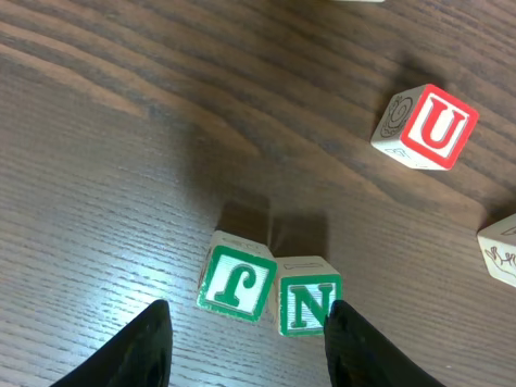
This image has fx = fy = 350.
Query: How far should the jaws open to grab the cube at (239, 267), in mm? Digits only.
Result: 31
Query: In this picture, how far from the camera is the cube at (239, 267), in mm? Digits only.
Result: 157
